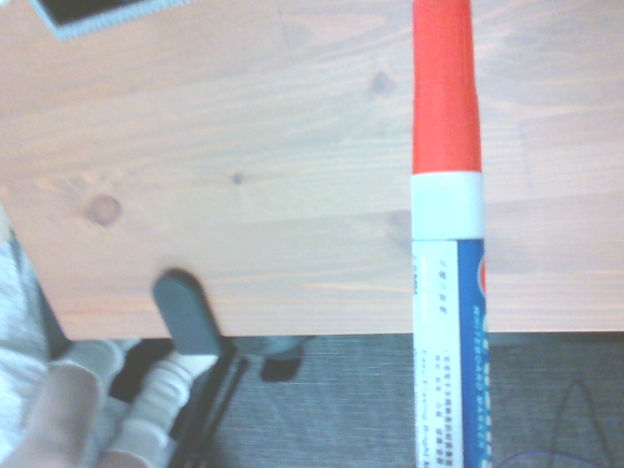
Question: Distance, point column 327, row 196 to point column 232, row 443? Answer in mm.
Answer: 1206 millimeters

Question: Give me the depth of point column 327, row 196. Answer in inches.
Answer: 15.7 inches

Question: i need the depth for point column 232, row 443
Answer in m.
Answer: 1.482 meters

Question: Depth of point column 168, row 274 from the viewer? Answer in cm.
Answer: 46.7 centimeters

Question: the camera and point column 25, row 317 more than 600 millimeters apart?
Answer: Yes

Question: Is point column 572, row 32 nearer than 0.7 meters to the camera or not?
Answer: Yes

